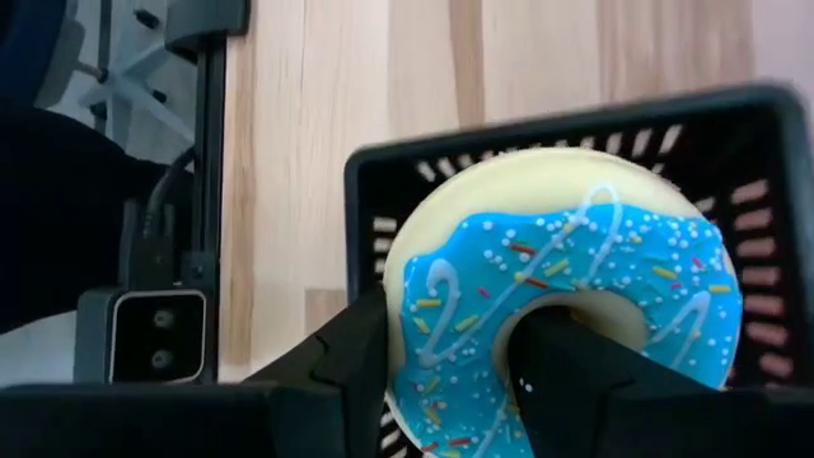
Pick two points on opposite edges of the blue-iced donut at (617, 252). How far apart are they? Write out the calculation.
True span ~ 7.0 cm
Edges: (390, 351), (719, 231)
Span in pixels = sqrt((719 - 390)**2 + (351 - 231)**2) = 350 px
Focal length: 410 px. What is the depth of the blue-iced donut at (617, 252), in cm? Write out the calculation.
Distance from the camera = focal length * true span / span in pixels = 410 * 7.0 / 350 = 8.2 cm
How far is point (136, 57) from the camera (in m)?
1.37
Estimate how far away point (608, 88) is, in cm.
15.0
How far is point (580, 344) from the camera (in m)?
0.07
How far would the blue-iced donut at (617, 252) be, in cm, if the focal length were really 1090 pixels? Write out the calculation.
Distance from the camera = focal length * true span / span in pixels = 1090 * 7.0 / 350 = 21.8 cm
